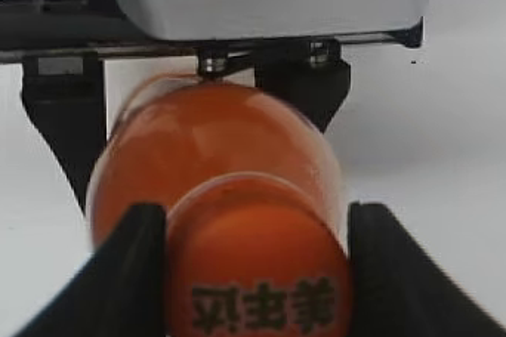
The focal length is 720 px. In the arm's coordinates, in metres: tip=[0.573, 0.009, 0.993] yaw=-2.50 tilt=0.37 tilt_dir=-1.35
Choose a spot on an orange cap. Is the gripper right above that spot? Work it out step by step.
Orange cap: at (256, 303)
Going straight down, the gripper lands at: (259, 260)
Error right in the picture ≈ -0.003 m
Error up in the picture ≈ -0.002 m
Picture right, in the arm's axes = (cos(yaw), sin(yaw)) = (cos(-2.50), sin(-2.50)) = (-0.801, -0.598)
Picture up, in the arm's axes = (-sin(yaw), cos(yaw)) = (0.598, -0.801)
Move = error right × picture right + error up × picture up = -0.003 × (-0.801, -0.598) + (-0.002) × (0.598, -0.801) = (0.001, 0.003) m
Target = tip + move = (0.573, 0.009) + (0.001, 0.003) = (0.574, 0.012) m
Distance to move = √(0.001² + 0.003²) = 0.003 m
Lined up (within 0.02 m)? 0.003 < 0.02, so yes
